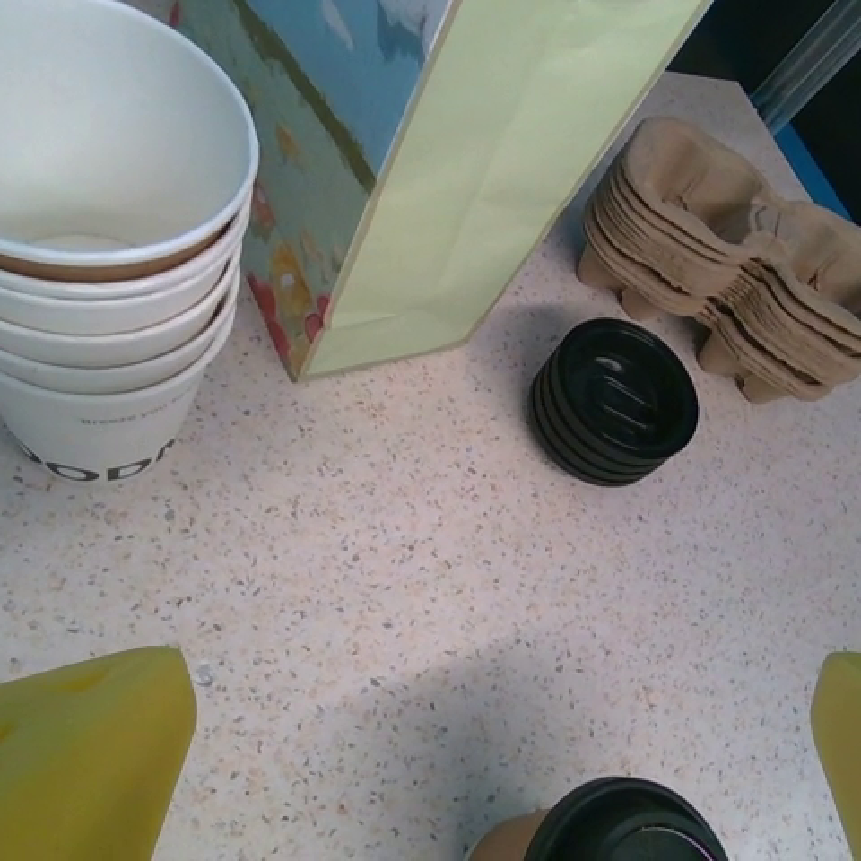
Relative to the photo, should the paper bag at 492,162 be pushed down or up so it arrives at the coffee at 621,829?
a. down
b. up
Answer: a.
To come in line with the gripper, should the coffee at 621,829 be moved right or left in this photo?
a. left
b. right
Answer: a.
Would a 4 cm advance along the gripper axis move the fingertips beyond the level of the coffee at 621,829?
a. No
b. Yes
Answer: a.
